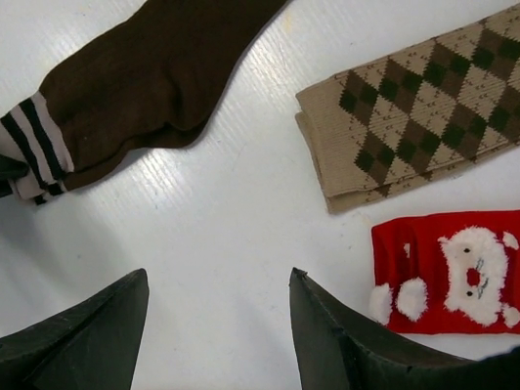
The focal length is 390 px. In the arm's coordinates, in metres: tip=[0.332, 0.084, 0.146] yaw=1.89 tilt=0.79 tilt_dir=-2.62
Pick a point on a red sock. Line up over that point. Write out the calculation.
Red sock: at (454, 273)
Going straight down, the gripper lands at: (262, 238)
Offset right in the picture ≈ 0.127 m
Offset up in the picture ≈ -0.019 m
Picture right, in the arm's axes = (cos(yaw), sin(yaw)) = (cos(1.89), sin(1.89)) = (-0.314, 0.949)
Picture up, in the arm's axes = (-sin(yaw), cos(yaw)) = (-0.949, -0.314)
Move = offset right × picture right + offset up × picture up = 0.127 × (-0.314, 0.949) + (-0.019) × (-0.949, -0.314) = (-0.022, 0.126) m
New position = tip + move = (0.332, 0.084) + (-0.022, 0.126) = (0.310, 0.210) m
Length of the move = √((-0.022)² + 0.126²) = 0.128 m
Lined up before moving (within 0.02 m)? 0.128 ≥ 0.02, so no
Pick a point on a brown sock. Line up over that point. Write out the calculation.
Brown sock: at (406, 119)
Going straight down, the gripper lands at: (262, 238)
Offset right in the picture ≈ 0.092 m
Offset up in the picture ≈ 0.079 m
Picture right, in the arm's axes = (cos(yaw), sin(yaw)) = (cos(1.89), sin(1.89)) = (-0.314, 0.949)
Picture up, in the arm's axes = (-sin(yaw), cos(yaw)) = (-0.949, -0.314)
Move = offset right × picture right + offset up × picture up = 0.092 × (-0.314, 0.949) + 0.079 × (-0.949, -0.314) = (-0.104, 0.063) m
New position = tip + move = (0.332, 0.084) + (-0.104, 0.063) = (0.228, 0.147) m
Length of the move = √((-0.104)² + 0.063²) = 0.122 m
Lined up before moving (within 0.02 m)? 0.122 ≥ 0.02, so no
